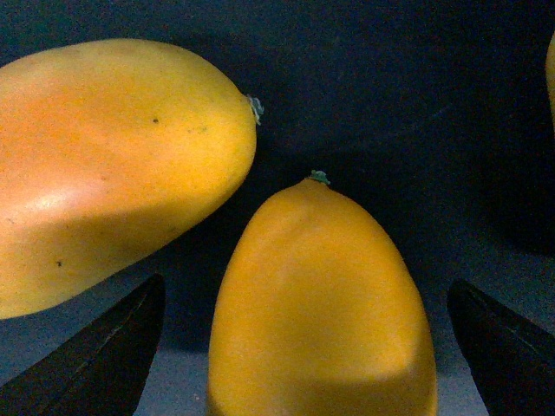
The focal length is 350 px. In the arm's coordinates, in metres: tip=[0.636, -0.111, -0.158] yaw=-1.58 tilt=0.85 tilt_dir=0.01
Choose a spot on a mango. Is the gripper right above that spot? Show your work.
Mango: at (321, 313)
Spot straight below the gripper: (304, 289)
Offset right in the image ≈ 0.002 m
Offset up in the image ≈ -0.008 m
Image right, in the arm's axes = (cos(yaw), sin(yaw)) = (cos(-1.58), sin(-1.58)) = (-0.009, -1.000)
Image up, in the arm's axes = (-sin(yaw), cos(yaw)) = (1.000, -0.009)
Move = offset right * image right + offset up * image up = 0.002 * (-0.009, -1.000) + (-0.008) * (1.000, -0.009) = (-0.008, -0.002) m
Target = tip + move = (0.636, -0.111) + (-0.008, -0.002) = (0.628, -0.113) m
Distance to move = sqrt((-0.008)^2 + (-0.002)^2) = 0.008 m
Lined up (within 0.02 m)? 0.008 < 0.02, so yes
